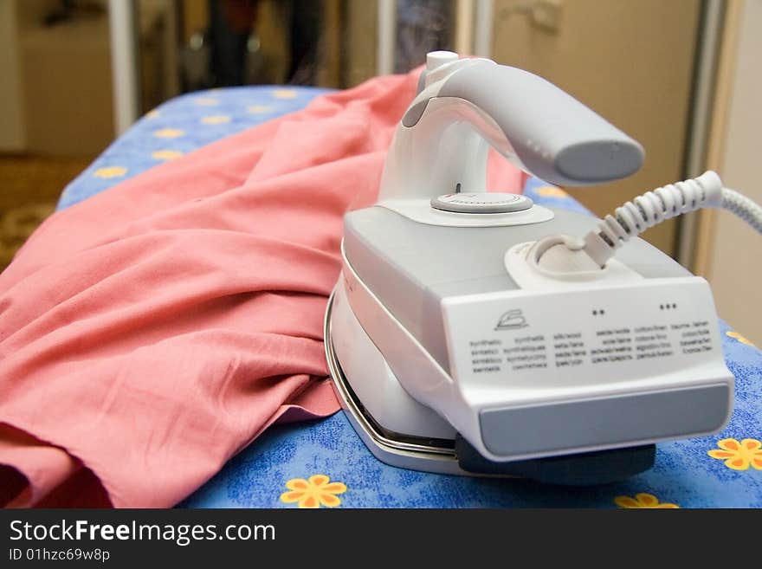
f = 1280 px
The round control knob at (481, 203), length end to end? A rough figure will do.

About 5 cm, I think.

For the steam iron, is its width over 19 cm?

No.

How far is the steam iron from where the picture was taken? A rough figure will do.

I'd say 52 cm.

